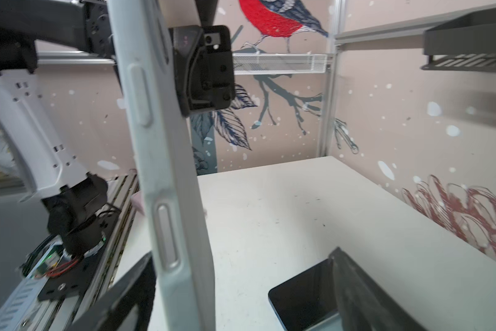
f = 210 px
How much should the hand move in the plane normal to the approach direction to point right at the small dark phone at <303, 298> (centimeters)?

9 centimeters to the right, then 27 centimeters down

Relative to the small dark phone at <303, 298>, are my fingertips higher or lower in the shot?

higher

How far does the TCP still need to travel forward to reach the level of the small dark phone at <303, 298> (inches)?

5 inches

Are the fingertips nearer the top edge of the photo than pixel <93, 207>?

no

